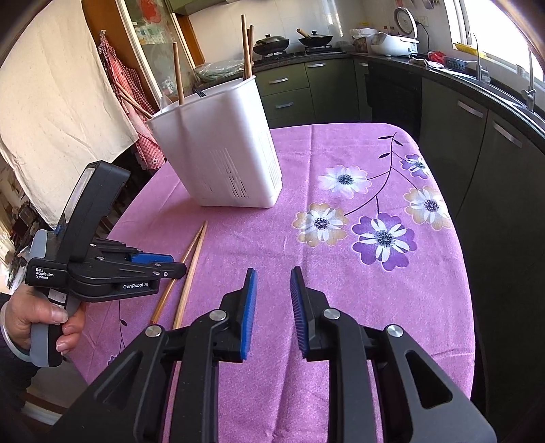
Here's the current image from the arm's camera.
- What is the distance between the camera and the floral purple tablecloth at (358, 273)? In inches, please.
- About 7.2in
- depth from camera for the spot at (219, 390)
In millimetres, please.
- About 139mm
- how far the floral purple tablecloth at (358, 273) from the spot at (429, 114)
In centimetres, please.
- About 93.3cm
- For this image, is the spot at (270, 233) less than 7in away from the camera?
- No
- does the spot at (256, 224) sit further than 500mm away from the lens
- No
